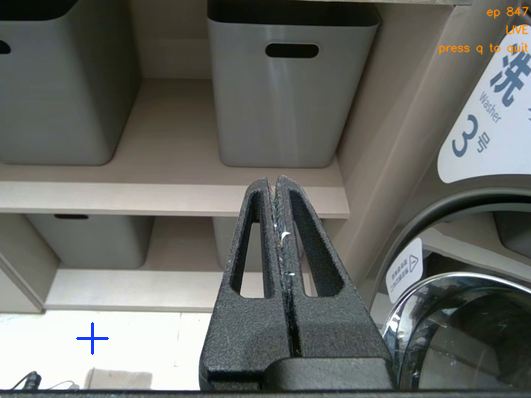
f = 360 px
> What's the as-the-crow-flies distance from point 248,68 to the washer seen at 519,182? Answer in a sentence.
The direct distance between point 248,68 and the washer seen at 519,182 works out to 398mm.
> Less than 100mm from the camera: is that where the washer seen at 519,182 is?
nope
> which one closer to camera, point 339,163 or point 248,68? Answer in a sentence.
In the depth comparison of point 339,163 and point 248,68, the closer one is point 248,68.
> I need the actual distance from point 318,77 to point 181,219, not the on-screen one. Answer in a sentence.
Point 181,219 lies at a distance from point 318,77 of about 711mm.
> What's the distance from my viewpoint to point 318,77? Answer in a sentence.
Measured from the camera, point 318,77 is 569mm away.
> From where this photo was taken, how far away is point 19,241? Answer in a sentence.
The camera sees point 19,241 at a depth of 797mm.
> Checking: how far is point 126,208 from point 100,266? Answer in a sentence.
The straight-line distance between point 126,208 and point 100,266 is 429mm.
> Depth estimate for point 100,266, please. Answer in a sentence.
The z-distance from the camera to point 100,266 is 985mm.
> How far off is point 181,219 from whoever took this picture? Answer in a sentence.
The camera's distance to point 181,219 comes out to 1133mm.
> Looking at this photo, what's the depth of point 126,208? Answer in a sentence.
The range from the camera to point 126,208 is 649mm.
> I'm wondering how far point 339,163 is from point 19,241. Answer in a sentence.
The straight-line distance between point 19,241 and point 339,163 is 738mm.
